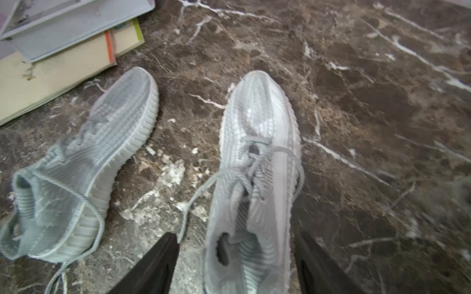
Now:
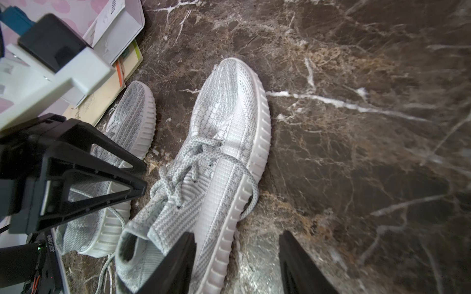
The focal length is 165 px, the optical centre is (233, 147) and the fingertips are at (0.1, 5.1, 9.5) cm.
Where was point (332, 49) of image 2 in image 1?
[336, 111]
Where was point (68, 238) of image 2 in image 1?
[29, 239]
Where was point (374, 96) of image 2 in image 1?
[360, 158]
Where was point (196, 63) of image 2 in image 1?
[212, 74]
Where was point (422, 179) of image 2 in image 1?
[382, 225]
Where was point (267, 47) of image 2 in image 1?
[285, 88]
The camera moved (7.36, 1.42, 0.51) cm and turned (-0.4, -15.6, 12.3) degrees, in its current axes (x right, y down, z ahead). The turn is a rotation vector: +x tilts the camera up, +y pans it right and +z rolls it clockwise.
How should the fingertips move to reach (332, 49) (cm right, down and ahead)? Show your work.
Match in image 1: (336, 111)
Lens distortion: small
Corrected for the turn = (336, 111) rotated by (0.4, 15.6, -12.3) degrees = (399, 69)
Parallax in x = 399 - 332 = 67 px
Pixels from centre = 399 - 233 = 166 px
Depth = (focal length * move right - pixels from centre * move ahead) / parallax = (165 * 7.36 - 166 * 0.51) / 67 = (1214.4 - 84.66) / 67 = 1129.74 / 67 = 16.9 cm
Right of the camera ~ 10.1 cm
Down from the camera ~ -9.4 cm
Offset = (right, down, depth) - fingertips = (10.1, -9.4, 16.9) - (0.1, 5.1, 9.5) = (10.0, -14.5, 7.4) cm
If I closed now, would that point be between the fingertips? no
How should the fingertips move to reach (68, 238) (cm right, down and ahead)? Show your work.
Match in image 1: (29, 239)
Lens distortion: small
Corrected for the turn = (29, 239) rotated by (0.4, 15.6, -12.3) degrees = (133, 246)
Parallax in x = 133 - 68 = 65 px
Pixels from centre = 133 - 233 = -100 px
Depth = (focal length * move right - pixels from centre * move ahead) / parallax = (165 * 7.36 - (-100) * 0.51) / 65 = (1214.4 - (-51)) / 65 = 1265.4 / 65 = 19.5 cm
Right of the camera ~ -19.6 cm
Down from the camera ~ 10.1 cm
Offset = (right, down, depth) - fingertips = (-19.6, 10.1, 19.5) - (0.1, 5.1, 9.5) = (-19.7, 5.0, 10.0) cm
If I closed now, would that point be between the fingertips? no
